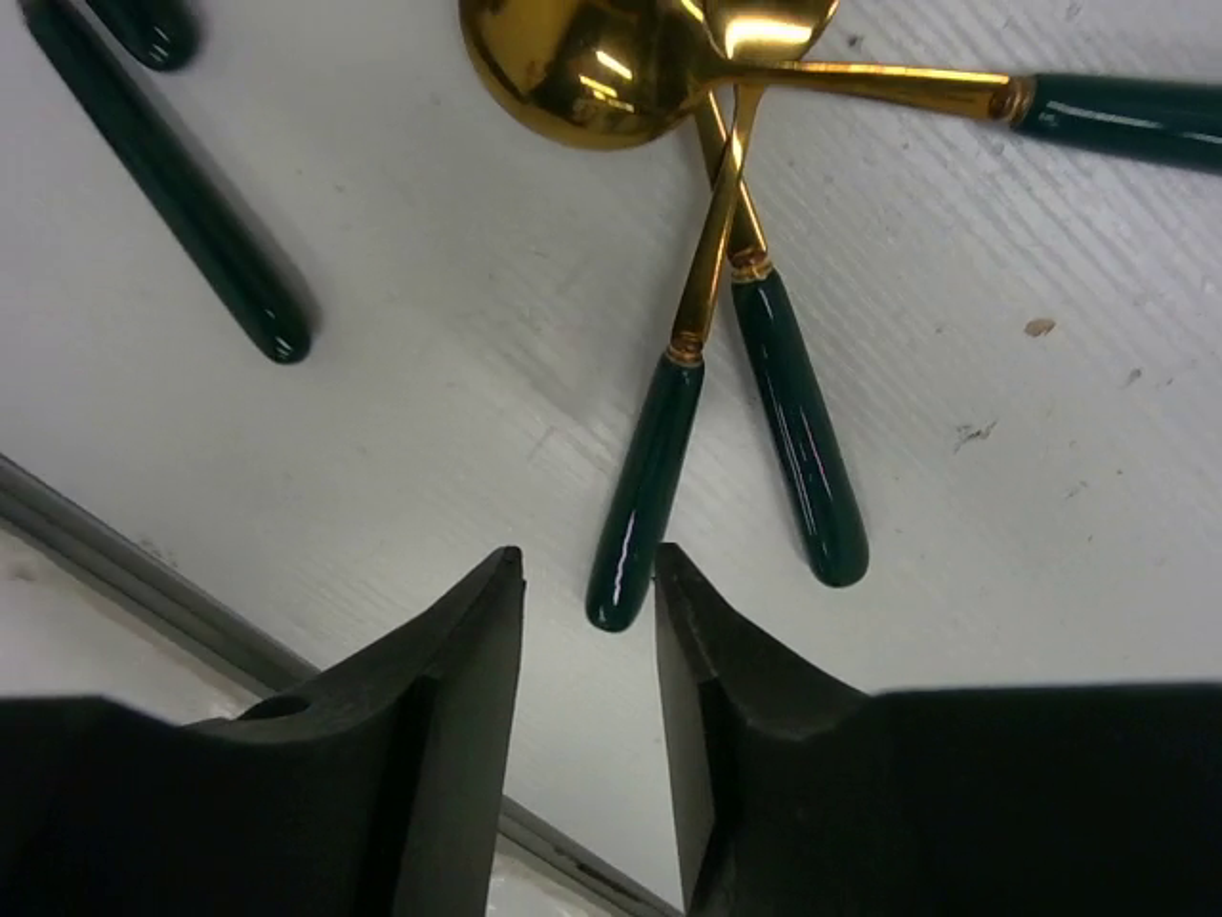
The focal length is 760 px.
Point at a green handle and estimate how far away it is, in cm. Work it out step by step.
Pixel: (642, 501)
Edge pixels: (617, 487), (670, 503)
Apparent span = √((670 - 617)² + (503 - 487)²) = 55 px
Actual span ≈ 1.3 cm
Distance from the camera = focal length · actual span / apparent span = 760 · 1.3 / 55 = 18.0 cm
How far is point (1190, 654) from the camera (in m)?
0.195
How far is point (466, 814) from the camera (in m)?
0.092
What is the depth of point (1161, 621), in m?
0.192
